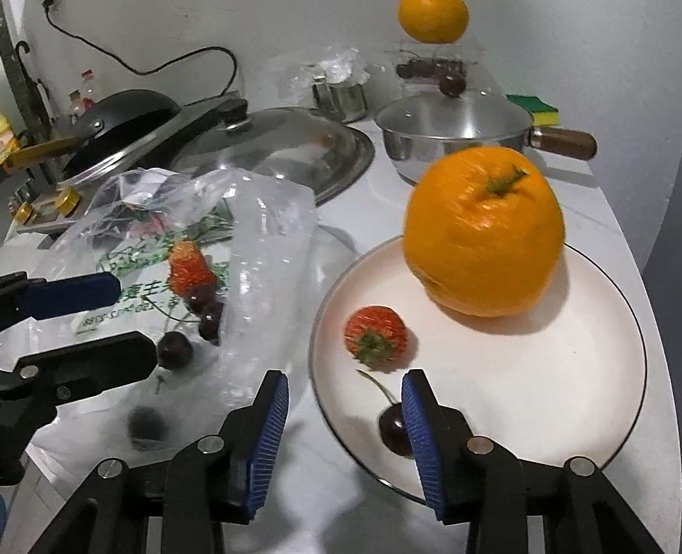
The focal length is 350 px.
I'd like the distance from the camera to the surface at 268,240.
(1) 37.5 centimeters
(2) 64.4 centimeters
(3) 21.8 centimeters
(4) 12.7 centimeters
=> (3) 21.8 centimeters
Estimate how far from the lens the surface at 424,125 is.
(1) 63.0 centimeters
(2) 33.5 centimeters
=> (2) 33.5 centimeters
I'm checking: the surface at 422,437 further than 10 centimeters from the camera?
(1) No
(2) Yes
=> (1) No
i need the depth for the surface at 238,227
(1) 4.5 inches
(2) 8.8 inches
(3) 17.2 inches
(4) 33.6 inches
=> (2) 8.8 inches
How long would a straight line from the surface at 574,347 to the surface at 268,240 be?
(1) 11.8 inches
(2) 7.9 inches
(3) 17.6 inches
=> (2) 7.9 inches
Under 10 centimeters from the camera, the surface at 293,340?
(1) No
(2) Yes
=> (1) No
